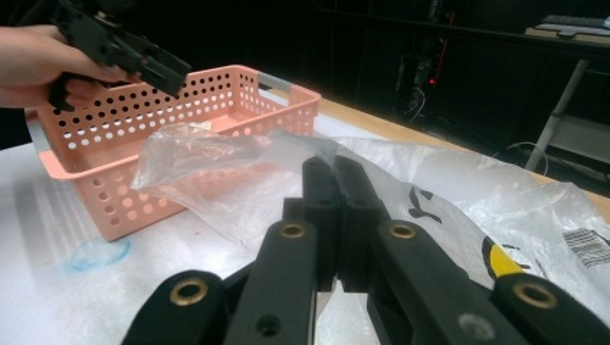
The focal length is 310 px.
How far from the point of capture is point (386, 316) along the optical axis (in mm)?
72

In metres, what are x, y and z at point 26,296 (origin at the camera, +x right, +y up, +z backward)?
(-0.220, -0.098, -0.246)

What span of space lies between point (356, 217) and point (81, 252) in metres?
0.30

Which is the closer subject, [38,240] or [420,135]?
[38,240]

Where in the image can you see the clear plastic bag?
(461, 178)

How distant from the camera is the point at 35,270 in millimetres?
266

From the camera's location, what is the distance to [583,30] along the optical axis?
3.056ft

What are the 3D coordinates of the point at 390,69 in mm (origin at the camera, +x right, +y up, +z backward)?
(432, 518, -1549)

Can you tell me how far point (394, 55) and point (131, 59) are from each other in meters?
1.44

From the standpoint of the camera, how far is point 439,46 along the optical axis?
1837 millimetres

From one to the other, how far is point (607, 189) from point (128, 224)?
189.0 cm

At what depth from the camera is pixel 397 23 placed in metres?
1.10

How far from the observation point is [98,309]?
23.5 cm

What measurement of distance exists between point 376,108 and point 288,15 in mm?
629

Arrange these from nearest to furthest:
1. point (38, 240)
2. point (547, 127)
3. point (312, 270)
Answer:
point (312, 270), point (38, 240), point (547, 127)

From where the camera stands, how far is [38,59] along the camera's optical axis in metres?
0.28

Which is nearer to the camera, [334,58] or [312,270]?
[312,270]

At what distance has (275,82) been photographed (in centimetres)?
45.6
